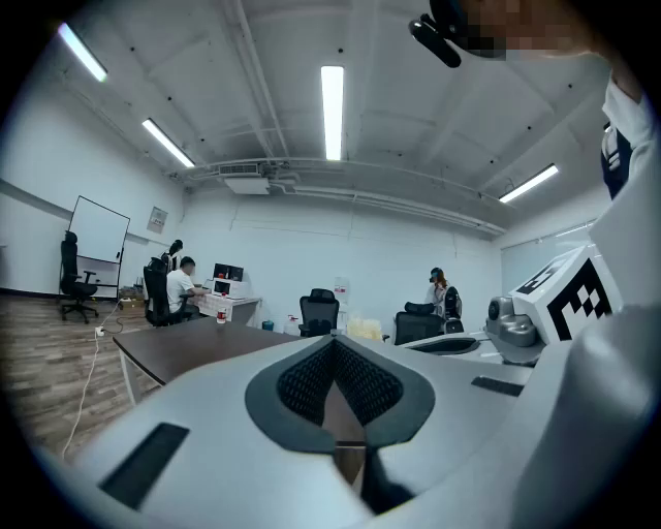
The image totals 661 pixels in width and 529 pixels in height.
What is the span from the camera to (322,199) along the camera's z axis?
364.9 cm

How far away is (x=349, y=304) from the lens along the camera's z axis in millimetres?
3092

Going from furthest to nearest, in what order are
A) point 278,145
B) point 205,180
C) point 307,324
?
point 205,180 > point 278,145 > point 307,324

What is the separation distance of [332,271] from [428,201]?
276.6 centimetres

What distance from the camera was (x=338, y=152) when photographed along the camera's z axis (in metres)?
2.001

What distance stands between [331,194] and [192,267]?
295.1cm

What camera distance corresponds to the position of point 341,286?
318.1 cm

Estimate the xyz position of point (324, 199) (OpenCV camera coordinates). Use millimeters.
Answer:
(-153, -1475, 3650)

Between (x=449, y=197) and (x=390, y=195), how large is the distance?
5.537 ft

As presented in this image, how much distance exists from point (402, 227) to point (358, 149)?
2.060 m

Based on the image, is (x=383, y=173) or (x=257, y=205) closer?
(x=383, y=173)

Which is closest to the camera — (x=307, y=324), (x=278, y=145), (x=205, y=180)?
(x=307, y=324)

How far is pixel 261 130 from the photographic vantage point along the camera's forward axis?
2.165 metres

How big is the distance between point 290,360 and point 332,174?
3731 mm

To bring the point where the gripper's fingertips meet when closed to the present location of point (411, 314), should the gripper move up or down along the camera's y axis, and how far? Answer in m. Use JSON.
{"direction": "down", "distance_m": 0.633}

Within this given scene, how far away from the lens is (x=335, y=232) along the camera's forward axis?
3.472 metres

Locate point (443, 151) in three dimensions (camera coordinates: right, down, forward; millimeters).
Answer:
(2385, -2322, 2486)

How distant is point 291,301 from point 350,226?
208.0cm

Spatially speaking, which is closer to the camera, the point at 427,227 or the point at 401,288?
the point at 401,288

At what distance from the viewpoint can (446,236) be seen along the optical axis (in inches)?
138.93

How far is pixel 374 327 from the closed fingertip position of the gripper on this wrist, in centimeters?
4.4

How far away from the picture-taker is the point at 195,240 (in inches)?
131.88

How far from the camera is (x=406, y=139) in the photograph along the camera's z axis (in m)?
2.512

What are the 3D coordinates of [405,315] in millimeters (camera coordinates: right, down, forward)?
(938, 698, 1810)

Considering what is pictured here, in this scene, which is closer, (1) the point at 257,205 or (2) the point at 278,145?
(2) the point at 278,145

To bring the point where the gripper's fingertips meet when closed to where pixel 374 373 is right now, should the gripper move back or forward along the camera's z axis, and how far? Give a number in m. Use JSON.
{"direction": "back", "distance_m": 0.046}

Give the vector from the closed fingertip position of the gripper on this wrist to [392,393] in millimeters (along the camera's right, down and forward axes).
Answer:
(18, 3, -58)
